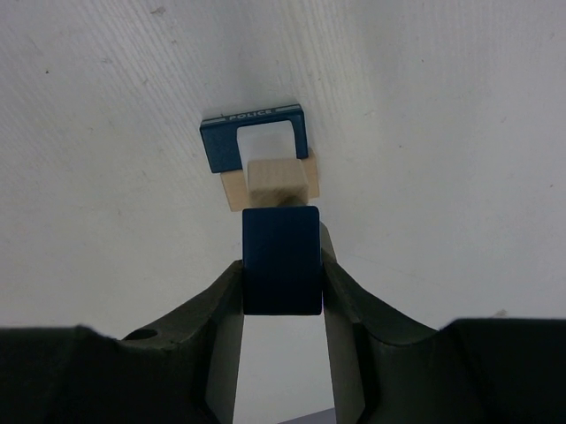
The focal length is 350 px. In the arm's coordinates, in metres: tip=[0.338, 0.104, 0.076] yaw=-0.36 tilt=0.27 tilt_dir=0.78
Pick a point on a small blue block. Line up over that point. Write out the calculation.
Small blue block: at (281, 236)
Going straight down, the gripper lands at: (286, 259)
Error right in the picture ~ -0.003 m
Error up in the picture ~ 0.018 m
Picture right, in the arm's axes = (cos(yaw), sin(yaw)) = (cos(-0.36), sin(-0.36)) = (0.936, -0.352)
Picture up, in the arm's axes = (-sin(yaw), cos(yaw)) = (0.352, 0.936)
Move = error right * picture right + error up * picture up = -0.003 * (0.936, -0.352) + 0.018 * (0.352, 0.936) = (0.004, 0.018) m
New position = tip + move = (0.338, 0.104) + (0.004, 0.018) = (0.342, 0.122) m
Length of the move = sqrt(0.004**2 + 0.018**2) = 0.018 m
Already lined up (within 0.02 m)? 0.018 < 0.02, so yes
